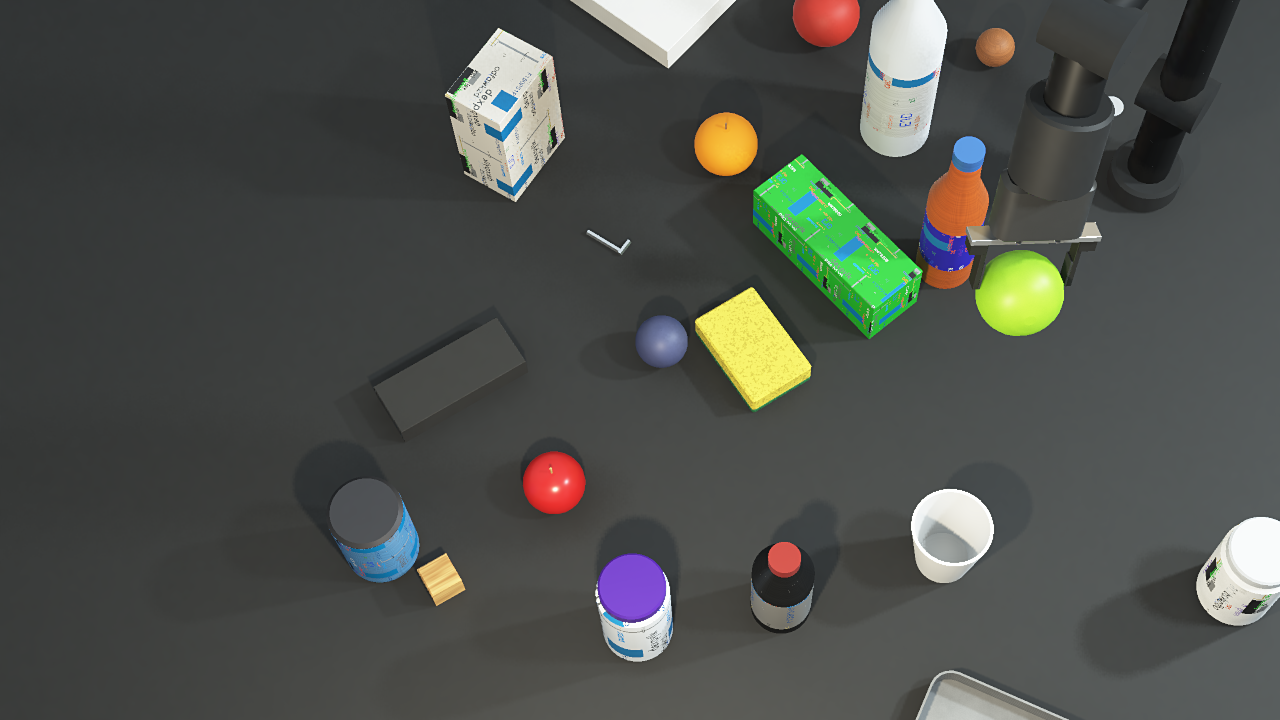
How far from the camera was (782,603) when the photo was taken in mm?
1713

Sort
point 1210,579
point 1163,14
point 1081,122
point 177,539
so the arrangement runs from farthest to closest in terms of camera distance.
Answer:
1. point 1163,14
2. point 177,539
3. point 1210,579
4. point 1081,122

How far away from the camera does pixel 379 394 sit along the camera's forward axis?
1.90 metres

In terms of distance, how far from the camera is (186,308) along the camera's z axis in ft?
6.50

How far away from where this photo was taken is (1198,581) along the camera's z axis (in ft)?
5.88

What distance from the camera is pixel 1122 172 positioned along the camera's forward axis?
1.96 metres

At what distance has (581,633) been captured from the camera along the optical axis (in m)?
1.81

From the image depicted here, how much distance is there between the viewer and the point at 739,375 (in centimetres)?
188.7

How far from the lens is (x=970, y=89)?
6.744ft

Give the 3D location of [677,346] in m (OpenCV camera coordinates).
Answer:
(0.038, -0.014, 1.889)

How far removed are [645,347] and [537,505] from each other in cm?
19.9

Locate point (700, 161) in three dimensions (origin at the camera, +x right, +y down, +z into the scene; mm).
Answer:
(65, -215, 1997)

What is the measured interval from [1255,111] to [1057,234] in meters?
0.61

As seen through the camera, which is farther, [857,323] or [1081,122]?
[857,323]

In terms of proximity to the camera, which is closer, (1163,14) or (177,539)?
(177,539)

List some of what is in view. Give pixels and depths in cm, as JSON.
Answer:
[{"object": "bottle", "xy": [951, 217], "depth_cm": 182.3}, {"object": "jar", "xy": [1243, 573], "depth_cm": 168.0}]

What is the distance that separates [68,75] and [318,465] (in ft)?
1.92

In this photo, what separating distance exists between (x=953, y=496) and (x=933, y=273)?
0.895 feet
